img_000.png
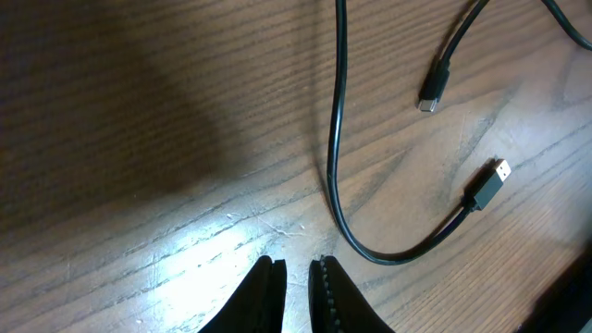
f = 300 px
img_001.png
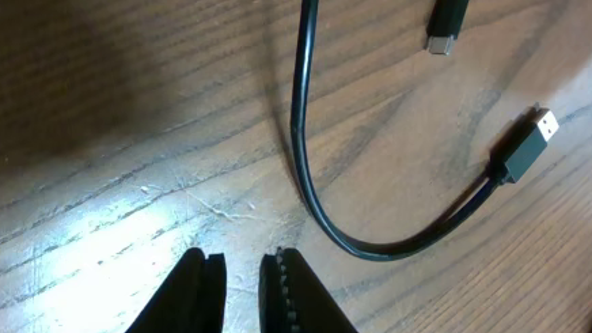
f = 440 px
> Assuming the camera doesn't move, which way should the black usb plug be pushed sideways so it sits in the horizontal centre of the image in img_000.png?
left
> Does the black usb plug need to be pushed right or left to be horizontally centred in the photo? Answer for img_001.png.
left
